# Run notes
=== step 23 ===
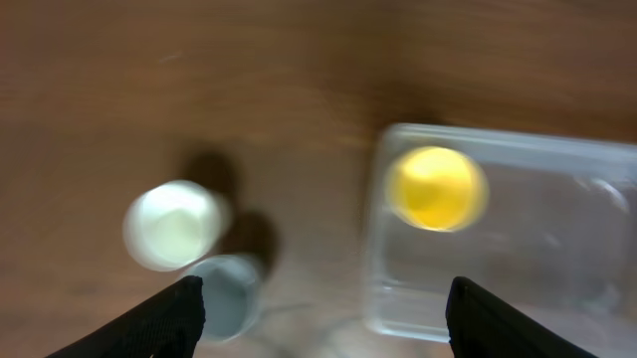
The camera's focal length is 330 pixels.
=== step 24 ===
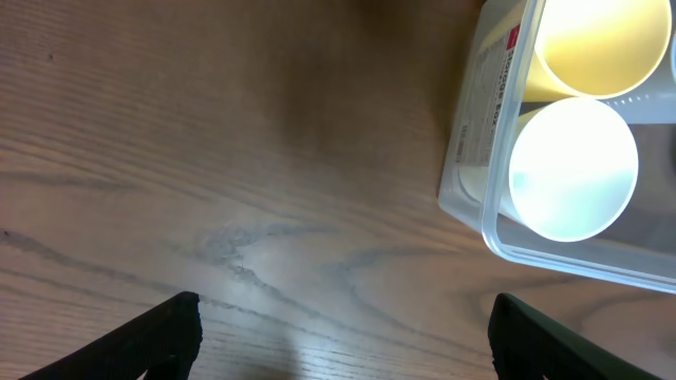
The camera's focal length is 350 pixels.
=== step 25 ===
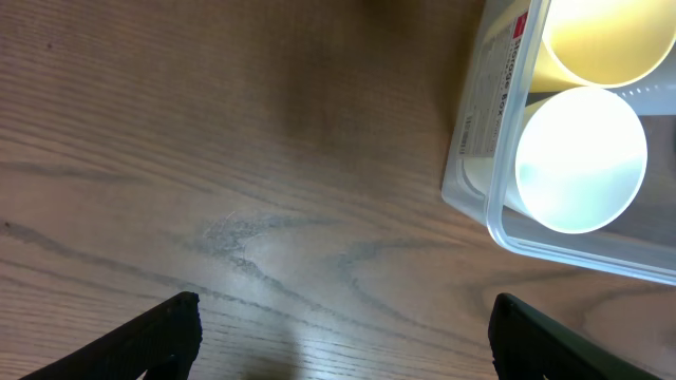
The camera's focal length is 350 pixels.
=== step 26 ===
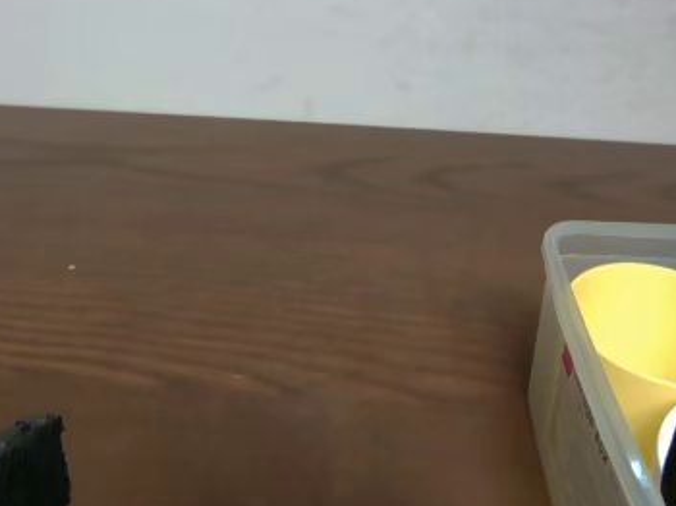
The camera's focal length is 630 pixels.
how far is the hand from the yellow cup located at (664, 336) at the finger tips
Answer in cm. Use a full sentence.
From the end effector fingertips to the yellow cup located at (664, 336) it is 23.4 centimeters.
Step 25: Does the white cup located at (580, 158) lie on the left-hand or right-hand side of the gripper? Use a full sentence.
To reach the white cup located at (580, 158), the hand has to go right.
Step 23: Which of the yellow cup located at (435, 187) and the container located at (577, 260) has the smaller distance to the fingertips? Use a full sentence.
The fingertips lie closer to one of the yellow cup located at (435, 187) and the container located at (577, 260): the yellow cup.
